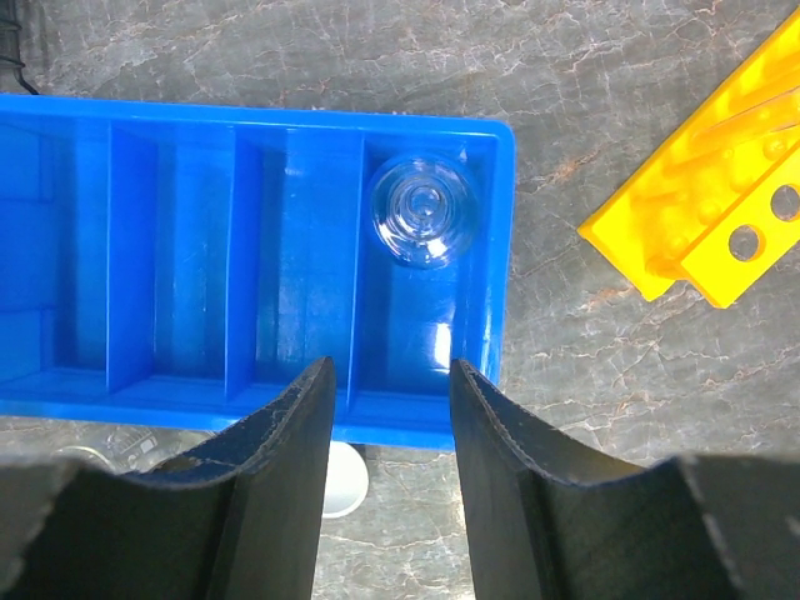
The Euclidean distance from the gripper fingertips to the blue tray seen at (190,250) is 0.283 metres.
